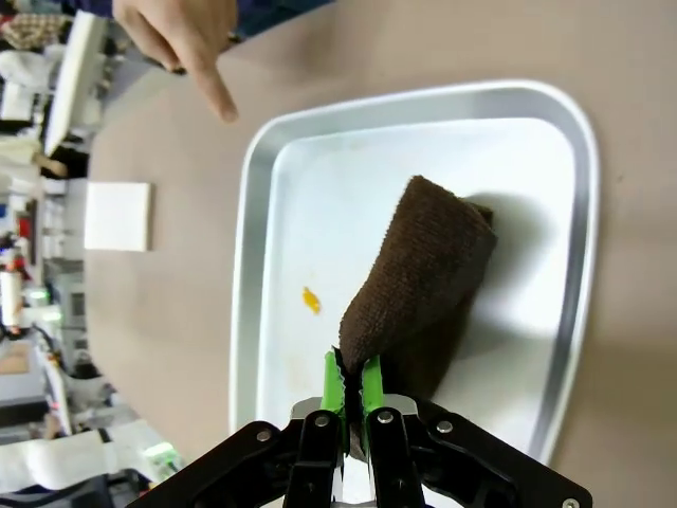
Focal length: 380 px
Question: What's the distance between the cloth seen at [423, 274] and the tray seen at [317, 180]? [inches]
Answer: I get 8.4 in.

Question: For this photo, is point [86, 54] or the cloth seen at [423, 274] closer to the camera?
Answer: The cloth seen at [423, 274] is closest.

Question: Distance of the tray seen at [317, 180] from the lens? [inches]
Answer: Somewhere near 12.8 in.

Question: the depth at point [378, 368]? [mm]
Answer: It's about 124 mm away.

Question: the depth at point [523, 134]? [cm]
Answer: It's 21.4 cm away.

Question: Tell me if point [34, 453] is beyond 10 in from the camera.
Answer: yep

